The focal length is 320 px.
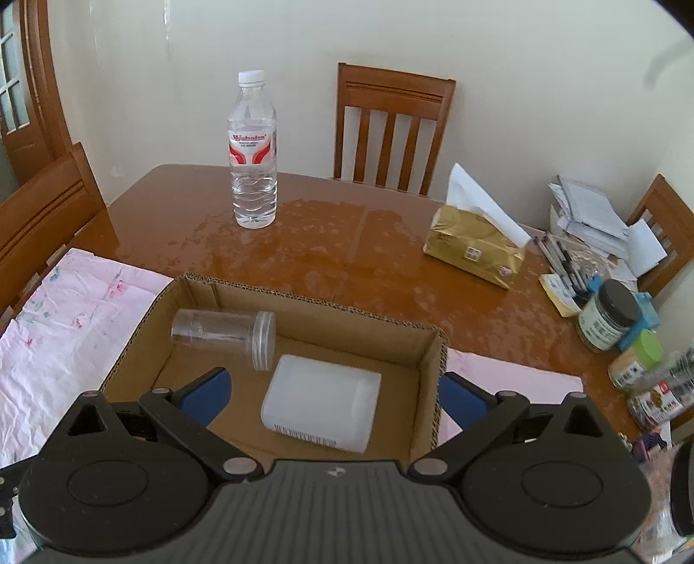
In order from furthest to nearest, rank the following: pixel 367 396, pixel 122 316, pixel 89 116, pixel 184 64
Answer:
pixel 89 116 → pixel 184 64 → pixel 122 316 → pixel 367 396

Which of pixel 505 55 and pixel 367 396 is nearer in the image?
pixel 367 396

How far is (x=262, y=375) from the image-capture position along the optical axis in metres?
0.29

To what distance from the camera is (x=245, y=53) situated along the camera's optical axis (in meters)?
0.92

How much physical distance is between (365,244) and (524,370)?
267 mm

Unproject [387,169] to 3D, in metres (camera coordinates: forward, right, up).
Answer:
(1.099, 0.185, 0.462)

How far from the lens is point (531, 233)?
49.8 cm

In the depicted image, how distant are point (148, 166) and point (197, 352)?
61.65 inches

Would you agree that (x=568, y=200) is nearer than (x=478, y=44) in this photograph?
No

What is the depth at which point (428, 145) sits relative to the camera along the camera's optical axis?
1.00 m

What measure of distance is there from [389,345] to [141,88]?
62.27 inches

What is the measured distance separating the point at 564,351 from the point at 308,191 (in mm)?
462

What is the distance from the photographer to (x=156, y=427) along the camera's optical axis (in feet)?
0.23

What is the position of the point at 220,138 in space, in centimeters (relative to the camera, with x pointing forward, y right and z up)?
(121.2, -49.9, 68.5)

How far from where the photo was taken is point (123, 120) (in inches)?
46.96

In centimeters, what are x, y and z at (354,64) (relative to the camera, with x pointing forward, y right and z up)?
(89.3, 6.2, 79.3)

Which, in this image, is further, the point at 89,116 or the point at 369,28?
the point at 89,116

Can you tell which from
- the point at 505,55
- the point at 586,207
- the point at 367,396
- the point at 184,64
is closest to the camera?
the point at 367,396

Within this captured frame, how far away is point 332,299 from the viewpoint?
1.229 ft

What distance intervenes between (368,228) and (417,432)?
308 millimetres

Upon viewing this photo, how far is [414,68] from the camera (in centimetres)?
85.6

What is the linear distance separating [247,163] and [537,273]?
1.461ft

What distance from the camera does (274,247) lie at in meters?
0.43
